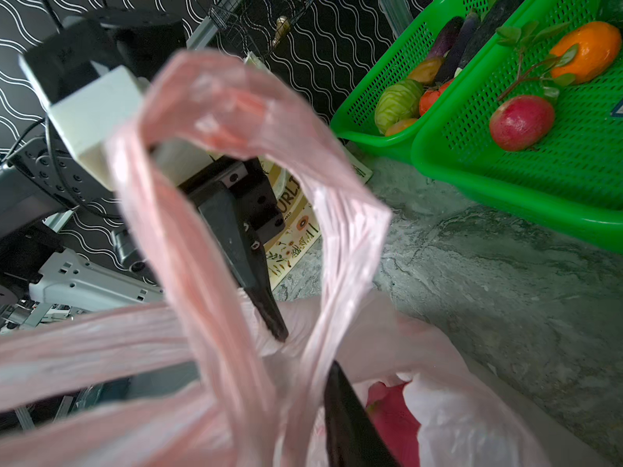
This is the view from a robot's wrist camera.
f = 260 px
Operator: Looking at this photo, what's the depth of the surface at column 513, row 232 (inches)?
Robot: 12.8 inches
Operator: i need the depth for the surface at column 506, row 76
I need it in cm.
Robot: 36.5 centimetres
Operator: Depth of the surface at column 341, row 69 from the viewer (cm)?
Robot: 67.7 centimetres
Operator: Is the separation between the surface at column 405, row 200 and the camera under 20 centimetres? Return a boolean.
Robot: false
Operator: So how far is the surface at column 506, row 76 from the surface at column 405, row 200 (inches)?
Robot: 7.6 inches
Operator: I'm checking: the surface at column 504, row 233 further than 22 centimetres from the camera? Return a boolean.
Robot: true
